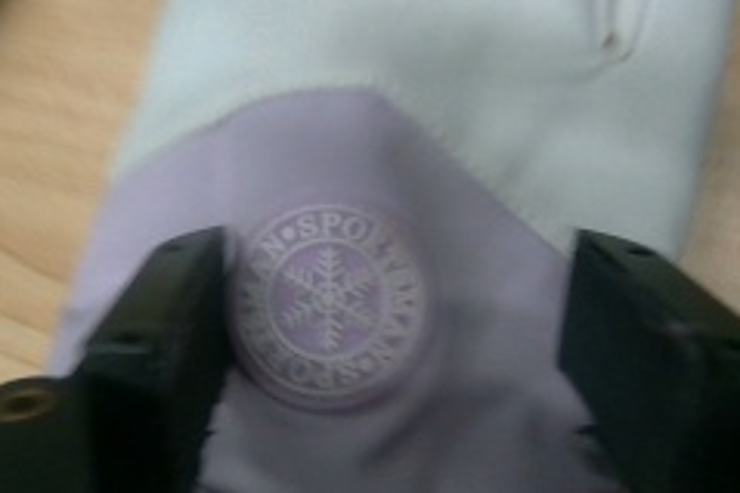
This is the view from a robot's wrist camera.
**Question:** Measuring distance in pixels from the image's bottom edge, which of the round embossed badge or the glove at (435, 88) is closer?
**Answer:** The round embossed badge.

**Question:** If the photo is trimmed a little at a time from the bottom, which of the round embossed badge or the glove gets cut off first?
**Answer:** The round embossed badge.

